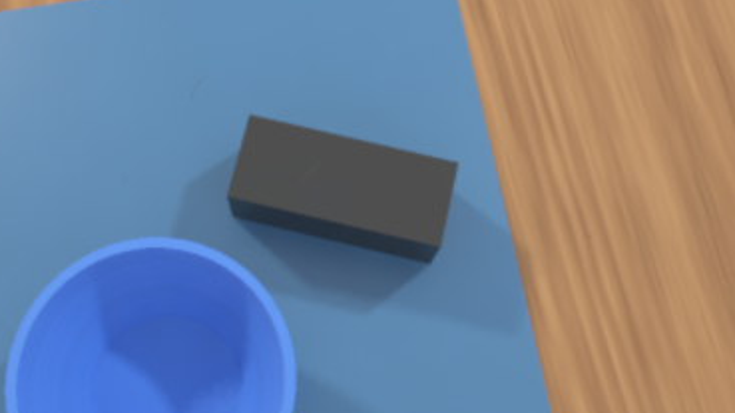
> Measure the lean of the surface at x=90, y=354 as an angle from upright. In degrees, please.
Around 31 deg.
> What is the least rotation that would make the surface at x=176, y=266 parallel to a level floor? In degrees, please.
Around 71 deg.
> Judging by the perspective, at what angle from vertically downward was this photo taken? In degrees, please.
Around 16 deg.
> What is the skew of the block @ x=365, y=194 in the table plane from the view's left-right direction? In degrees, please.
Around 13 deg.
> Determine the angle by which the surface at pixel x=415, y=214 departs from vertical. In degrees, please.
Around 90 deg.
